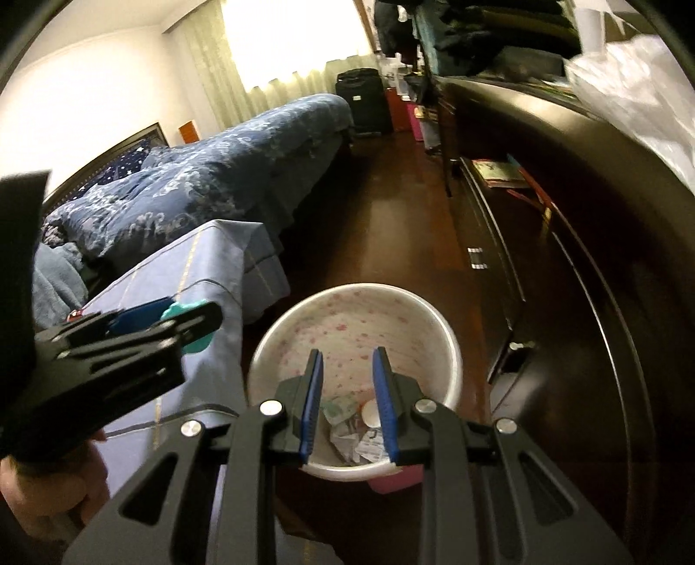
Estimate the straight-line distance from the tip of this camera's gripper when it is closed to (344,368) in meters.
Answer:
0.303

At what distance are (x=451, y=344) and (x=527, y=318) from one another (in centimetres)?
15.9

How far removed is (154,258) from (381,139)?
7.967 feet

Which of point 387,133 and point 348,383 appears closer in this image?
point 348,383

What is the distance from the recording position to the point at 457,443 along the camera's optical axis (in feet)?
0.191

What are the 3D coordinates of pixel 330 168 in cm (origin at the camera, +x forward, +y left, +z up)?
(172.7, 12.2, 83.5)

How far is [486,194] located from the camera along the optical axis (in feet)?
1.743

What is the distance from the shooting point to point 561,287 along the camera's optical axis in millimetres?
197

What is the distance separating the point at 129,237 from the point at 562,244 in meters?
0.863

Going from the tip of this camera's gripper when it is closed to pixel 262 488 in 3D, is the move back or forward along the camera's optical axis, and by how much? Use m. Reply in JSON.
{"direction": "back", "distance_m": 0.083}

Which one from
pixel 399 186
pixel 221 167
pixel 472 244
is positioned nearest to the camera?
pixel 221 167

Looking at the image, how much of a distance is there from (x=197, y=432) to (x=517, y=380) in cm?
40.9

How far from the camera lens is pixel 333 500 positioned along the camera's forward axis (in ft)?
1.395

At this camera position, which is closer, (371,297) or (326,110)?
(371,297)

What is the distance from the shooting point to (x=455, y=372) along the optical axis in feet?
0.703

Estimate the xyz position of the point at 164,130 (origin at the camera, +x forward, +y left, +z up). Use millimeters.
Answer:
(2154, 2148, 1851)

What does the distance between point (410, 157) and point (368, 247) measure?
1.097 m

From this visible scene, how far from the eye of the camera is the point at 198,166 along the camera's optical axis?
0.568 m

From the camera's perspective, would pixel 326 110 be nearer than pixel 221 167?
No

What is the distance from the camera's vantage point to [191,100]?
93.71 inches

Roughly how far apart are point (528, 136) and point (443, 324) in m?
0.234

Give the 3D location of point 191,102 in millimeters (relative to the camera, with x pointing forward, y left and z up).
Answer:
(2407, 2063, 2443)

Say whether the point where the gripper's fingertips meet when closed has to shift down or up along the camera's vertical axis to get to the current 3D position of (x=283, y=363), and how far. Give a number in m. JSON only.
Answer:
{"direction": "down", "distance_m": 0.057}

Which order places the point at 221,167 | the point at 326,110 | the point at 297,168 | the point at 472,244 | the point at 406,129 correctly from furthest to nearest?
the point at 406,129
the point at 326,110
the point at 297,168
the point at 472,244
the point at 221,167

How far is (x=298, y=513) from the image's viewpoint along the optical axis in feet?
1.346

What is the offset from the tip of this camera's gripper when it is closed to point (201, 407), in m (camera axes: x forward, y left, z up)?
(0.030, 0.108, -0.050)

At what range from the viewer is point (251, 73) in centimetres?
219.5
